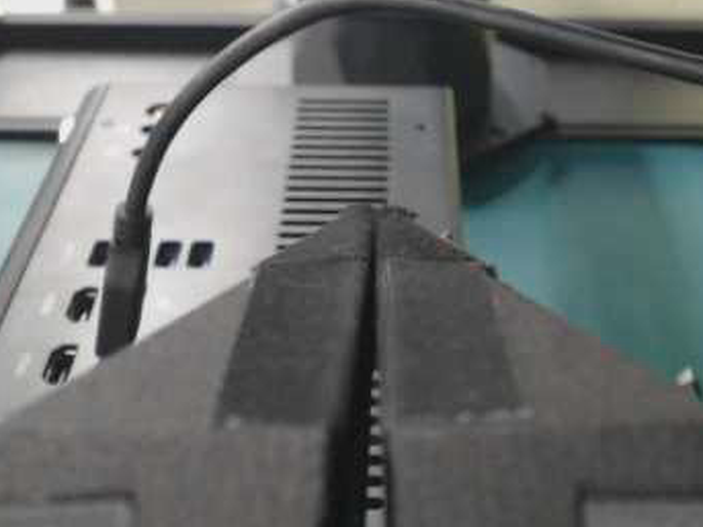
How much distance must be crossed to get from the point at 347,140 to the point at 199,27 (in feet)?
1.301

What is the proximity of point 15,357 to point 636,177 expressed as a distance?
388mm

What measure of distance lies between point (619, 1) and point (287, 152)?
0.537 meters

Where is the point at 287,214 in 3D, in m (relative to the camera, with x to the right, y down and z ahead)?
(-0.016, -0.013, 0.345)

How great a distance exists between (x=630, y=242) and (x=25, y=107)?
12.77 inches

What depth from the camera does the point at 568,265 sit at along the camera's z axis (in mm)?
548

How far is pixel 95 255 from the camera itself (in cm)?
32.5

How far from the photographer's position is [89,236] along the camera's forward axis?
0.331 metres

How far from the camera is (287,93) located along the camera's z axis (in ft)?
1.339

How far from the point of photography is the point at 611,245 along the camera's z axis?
1.847 ft

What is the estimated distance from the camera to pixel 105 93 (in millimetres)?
403

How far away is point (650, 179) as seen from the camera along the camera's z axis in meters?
0.612

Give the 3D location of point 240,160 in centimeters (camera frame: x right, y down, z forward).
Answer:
(-3.0, -2.8, 36.8)

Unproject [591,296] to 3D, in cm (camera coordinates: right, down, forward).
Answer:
(9.6, 1.3, 52.9)

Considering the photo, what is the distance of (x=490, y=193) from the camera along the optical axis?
1.954 ft

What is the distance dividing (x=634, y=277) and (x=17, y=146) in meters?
0.311

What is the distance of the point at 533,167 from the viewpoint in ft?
2.034
